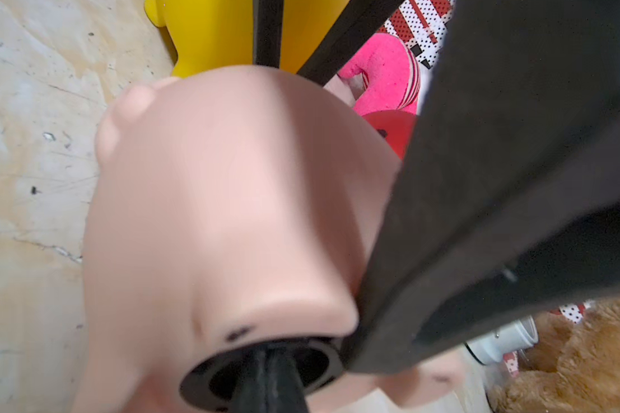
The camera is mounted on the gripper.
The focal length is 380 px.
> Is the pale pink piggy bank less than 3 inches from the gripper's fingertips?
Yes
